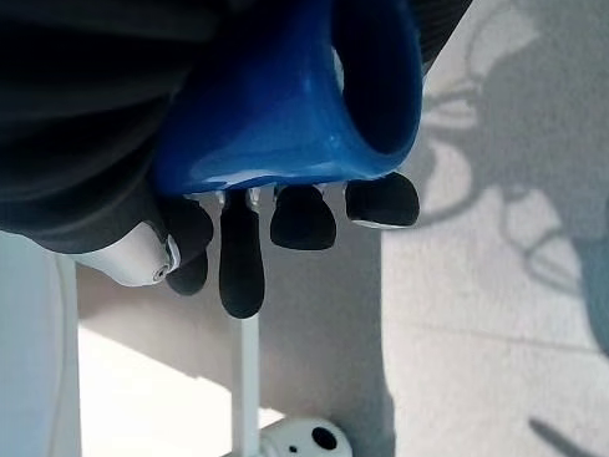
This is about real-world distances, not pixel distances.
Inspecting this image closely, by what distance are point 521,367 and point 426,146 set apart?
308 millimetres

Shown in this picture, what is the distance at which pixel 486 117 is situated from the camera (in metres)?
0.539

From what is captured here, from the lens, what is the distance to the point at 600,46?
0.474 metres

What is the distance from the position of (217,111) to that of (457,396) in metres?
0.567

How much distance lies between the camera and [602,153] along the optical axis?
0.472m

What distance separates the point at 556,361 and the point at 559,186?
202mm

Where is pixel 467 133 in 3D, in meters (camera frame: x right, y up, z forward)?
(0.205, 0.118, 0.553)

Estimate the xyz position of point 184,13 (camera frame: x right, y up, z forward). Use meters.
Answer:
(-0.016, 0.029, 0.054)

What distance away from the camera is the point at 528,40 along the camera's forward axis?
514 mm

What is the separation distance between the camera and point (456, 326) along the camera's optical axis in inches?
21.73

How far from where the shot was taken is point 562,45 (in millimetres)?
495

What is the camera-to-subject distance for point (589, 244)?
0.475m

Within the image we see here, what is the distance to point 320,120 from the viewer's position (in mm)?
73

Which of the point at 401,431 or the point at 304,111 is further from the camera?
the point at 401,431

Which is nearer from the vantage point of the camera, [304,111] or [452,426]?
[304,111]
